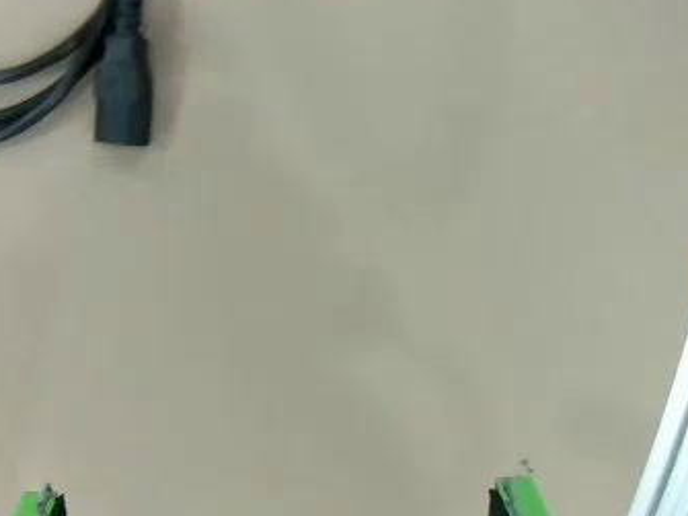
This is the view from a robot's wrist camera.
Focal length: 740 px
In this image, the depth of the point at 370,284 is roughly 29.5cm.
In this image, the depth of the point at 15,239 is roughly 30.9cm.
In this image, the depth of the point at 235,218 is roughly 29.9cm.
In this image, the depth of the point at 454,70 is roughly 28.8cm.
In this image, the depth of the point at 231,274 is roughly 30.0cm.
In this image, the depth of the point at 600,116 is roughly 28.3cm.
